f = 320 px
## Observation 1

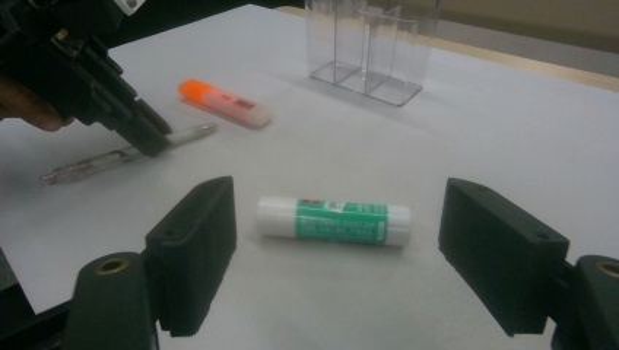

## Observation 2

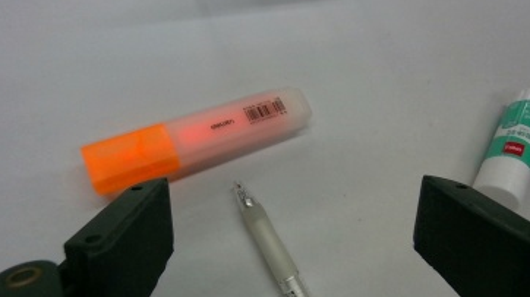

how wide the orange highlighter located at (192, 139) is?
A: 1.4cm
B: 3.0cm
B
